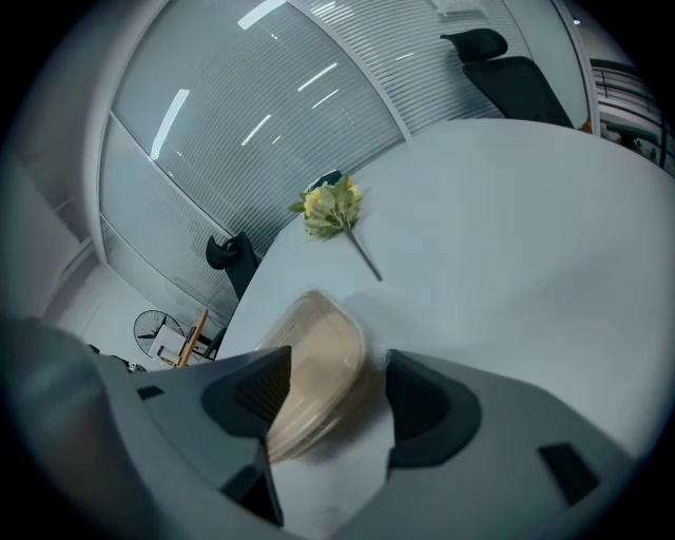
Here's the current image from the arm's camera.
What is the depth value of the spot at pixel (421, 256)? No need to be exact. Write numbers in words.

Sixteen centimetres

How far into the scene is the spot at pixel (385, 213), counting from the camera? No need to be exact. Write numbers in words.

Twenty-seven centimetres

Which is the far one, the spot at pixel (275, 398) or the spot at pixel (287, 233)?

The spot at pixel (287, 233)

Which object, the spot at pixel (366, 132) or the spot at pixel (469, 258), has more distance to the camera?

The spot at pixel (366, 132)

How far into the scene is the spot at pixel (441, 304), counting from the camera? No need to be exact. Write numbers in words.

Twelve centimetres

